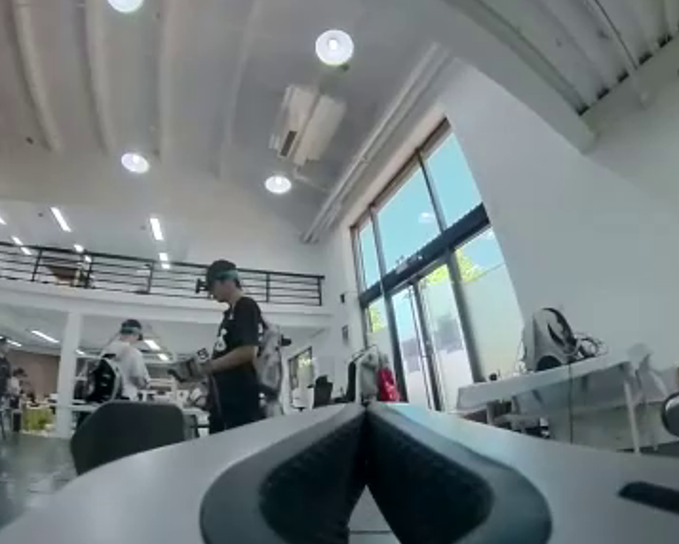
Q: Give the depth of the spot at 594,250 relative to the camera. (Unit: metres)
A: 1.84
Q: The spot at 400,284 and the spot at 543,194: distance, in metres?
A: 2.70
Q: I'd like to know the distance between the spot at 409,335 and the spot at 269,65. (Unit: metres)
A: 5.06
